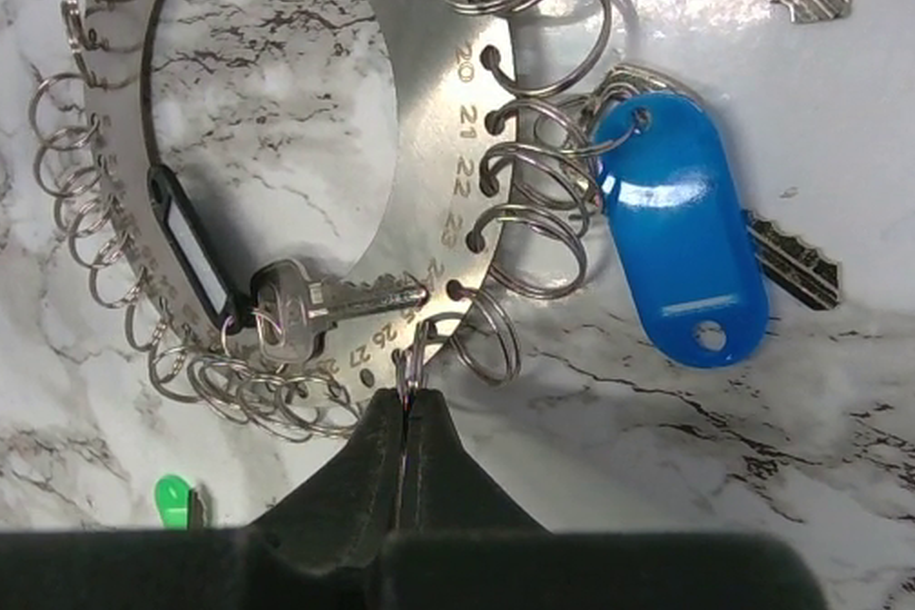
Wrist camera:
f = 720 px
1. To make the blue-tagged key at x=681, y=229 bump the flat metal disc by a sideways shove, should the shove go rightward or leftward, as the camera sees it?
leftward
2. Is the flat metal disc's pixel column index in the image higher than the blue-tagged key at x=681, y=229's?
no
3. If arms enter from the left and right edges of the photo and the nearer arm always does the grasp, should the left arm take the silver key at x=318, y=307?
yes
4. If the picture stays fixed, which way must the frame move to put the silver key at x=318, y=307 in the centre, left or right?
left
